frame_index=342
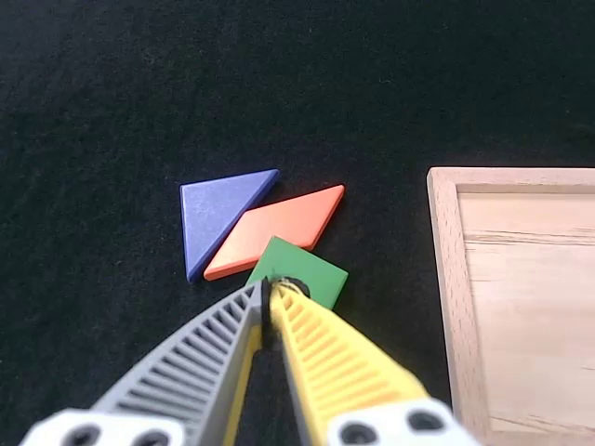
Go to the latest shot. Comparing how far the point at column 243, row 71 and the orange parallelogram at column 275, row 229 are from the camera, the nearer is the orange parallelogram at column 275, row 229.
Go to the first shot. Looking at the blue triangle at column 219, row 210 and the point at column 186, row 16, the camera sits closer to the blue triangle at column 219, row 210.
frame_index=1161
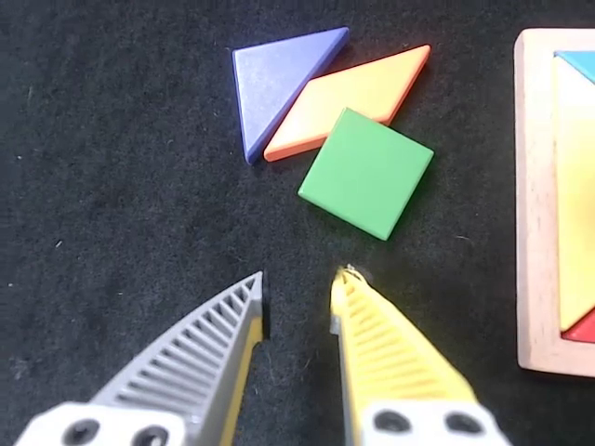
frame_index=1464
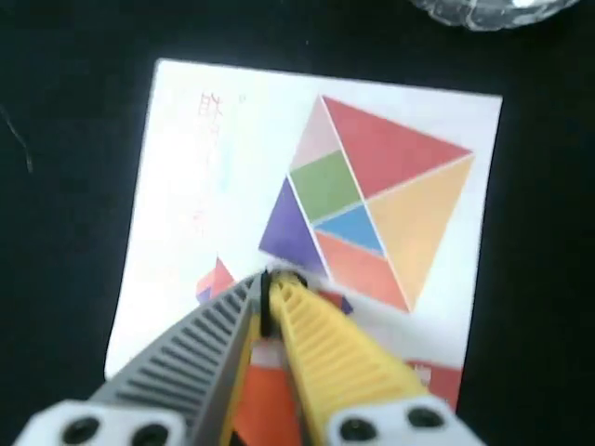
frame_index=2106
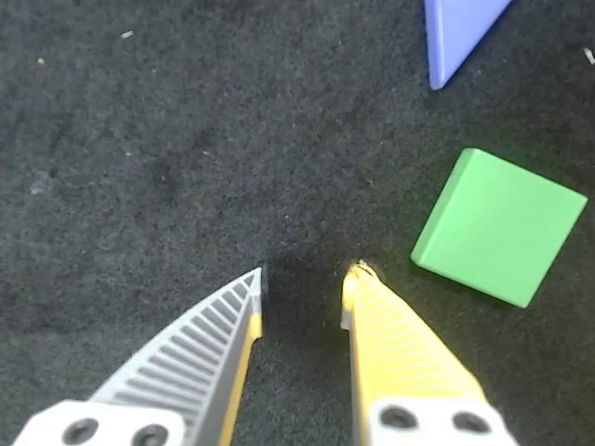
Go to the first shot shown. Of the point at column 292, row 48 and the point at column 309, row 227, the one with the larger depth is the point at column 292, row 48.
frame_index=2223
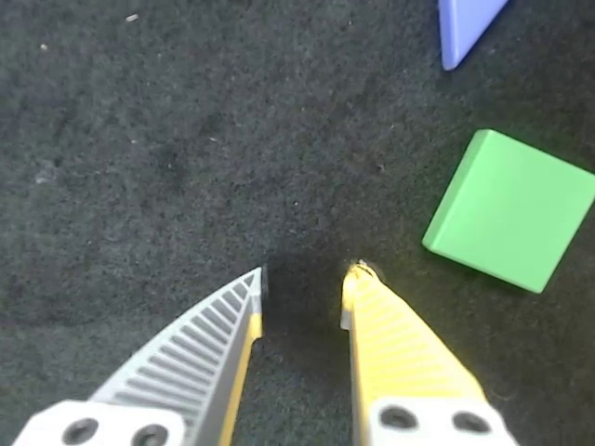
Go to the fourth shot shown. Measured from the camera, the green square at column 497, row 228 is 13 centimetres away.
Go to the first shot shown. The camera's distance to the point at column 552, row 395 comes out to 16 centimetres.
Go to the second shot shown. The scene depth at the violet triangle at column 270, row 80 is 16 centimetres.
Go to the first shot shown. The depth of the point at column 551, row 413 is 15 centimetres.
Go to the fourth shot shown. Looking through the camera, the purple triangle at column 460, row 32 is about 12 centimetres away.
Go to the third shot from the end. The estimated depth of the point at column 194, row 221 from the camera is 15 centimetres.
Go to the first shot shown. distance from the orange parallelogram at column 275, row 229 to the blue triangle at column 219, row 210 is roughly 3 centimetres
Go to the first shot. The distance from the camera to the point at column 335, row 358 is 9 centimetres.
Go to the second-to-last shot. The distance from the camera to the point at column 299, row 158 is 13 centimetres.
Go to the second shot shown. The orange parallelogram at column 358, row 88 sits 16 centimetres from the camera.
